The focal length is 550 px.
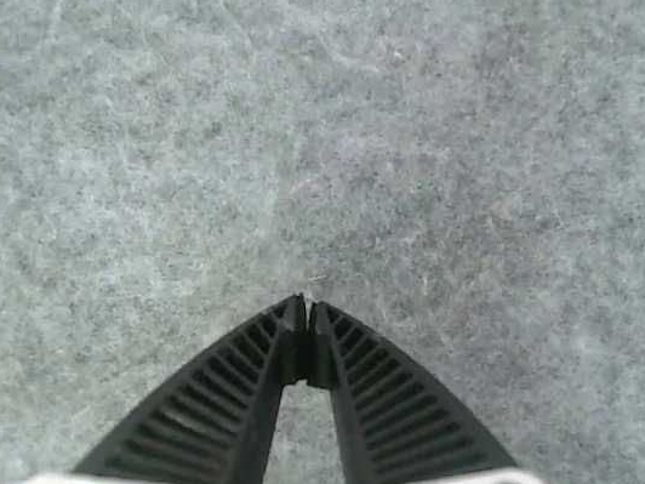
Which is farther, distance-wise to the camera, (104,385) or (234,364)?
(104,385)

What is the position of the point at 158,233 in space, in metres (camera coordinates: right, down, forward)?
(-0.050, -0.003, 0.170)

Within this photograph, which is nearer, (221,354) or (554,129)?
(221,354)

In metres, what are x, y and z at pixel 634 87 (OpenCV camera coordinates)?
(0.096, -0.047, 0.167)

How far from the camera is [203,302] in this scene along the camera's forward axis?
0.165 metres

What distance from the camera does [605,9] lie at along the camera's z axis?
0.170 m

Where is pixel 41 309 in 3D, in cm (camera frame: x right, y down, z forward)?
(-8.4, 2.0, 16.9)

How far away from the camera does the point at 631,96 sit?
6.54 inches

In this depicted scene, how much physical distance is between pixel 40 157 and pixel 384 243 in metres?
0.111

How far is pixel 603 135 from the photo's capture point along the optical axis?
165mm

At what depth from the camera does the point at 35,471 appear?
0.529 feet

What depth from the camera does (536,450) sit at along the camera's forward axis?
0.503 ft

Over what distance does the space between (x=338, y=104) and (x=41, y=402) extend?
0.125 m

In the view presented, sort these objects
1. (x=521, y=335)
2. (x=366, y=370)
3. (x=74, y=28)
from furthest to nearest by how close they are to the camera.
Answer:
(x=74, y=28), (x=521, y=335), (x=366, y=370)

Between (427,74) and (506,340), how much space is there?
0.274ft

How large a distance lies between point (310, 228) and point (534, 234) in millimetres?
66

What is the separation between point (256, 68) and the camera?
0.175 meters

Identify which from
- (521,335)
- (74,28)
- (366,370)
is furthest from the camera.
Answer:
(74,28)

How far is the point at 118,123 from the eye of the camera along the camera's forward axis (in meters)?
0.175

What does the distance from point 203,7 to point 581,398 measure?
0.165 metres

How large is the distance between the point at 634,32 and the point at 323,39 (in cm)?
9.7

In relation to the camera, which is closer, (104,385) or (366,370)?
(366,370)

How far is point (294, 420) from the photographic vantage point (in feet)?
0.519
